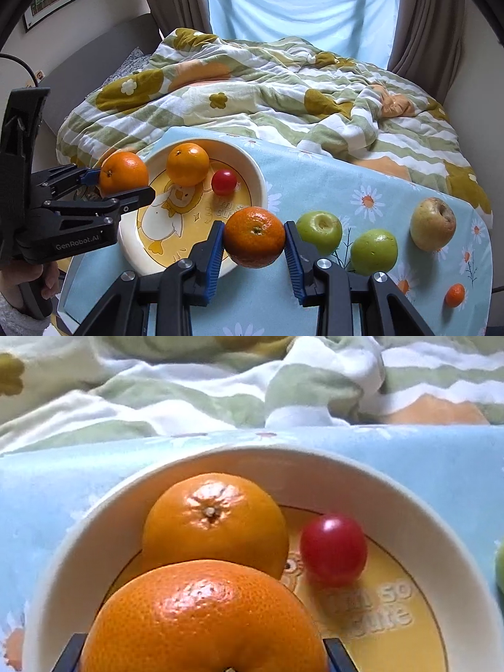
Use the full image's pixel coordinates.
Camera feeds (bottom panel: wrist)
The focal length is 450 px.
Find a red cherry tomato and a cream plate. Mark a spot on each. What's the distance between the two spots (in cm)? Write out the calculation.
Red cherry tomato: at (333, 538), depth ≈ 18.9 cm
Cream plate: at (477, 595), depth ≈ 17.8 cm
Gap across the image ≈ 7.4 cm
Depth gap = 18.9 - 17.8 = 1.1 cm
Distance = √(gap across the image² + depth gap²) = √(7.4² + 1.1²) = 7.5 cm
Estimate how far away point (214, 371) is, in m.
0.58
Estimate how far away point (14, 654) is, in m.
0.18
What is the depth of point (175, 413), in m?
0.48
